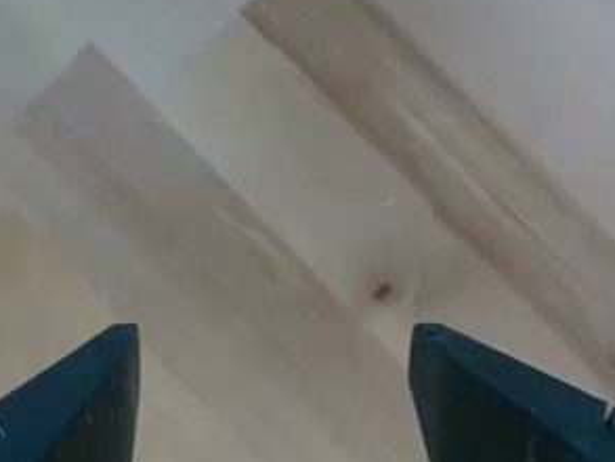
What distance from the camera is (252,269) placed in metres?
0.169

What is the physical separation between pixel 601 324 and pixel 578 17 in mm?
74

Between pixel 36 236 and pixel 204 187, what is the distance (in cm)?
4.4

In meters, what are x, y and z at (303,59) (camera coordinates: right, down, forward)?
(-0.002, -0.041, 0.166)

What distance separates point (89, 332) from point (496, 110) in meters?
0.113

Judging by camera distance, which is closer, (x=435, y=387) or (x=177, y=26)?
(x=435, y=387)

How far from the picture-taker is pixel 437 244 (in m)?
0.173

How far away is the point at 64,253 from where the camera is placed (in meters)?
0.165

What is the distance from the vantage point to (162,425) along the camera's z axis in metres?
0.171

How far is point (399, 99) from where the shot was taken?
0.169 metres

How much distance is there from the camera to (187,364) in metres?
0.170

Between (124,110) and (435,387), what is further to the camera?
(124,110)

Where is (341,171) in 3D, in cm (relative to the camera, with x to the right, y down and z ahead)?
(0.7, -1.4, 16.9)

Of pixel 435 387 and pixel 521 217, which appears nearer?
pixel 435 387

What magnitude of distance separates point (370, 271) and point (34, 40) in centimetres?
9.9

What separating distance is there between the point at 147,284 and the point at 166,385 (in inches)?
1.03

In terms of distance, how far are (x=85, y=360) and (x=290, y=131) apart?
0.092 metres

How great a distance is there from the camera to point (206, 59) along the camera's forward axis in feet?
0.537

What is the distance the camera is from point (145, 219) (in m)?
0.166

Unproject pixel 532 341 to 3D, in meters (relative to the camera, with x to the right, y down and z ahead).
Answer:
(0.055, 0.027, 0.177)

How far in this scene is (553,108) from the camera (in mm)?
172
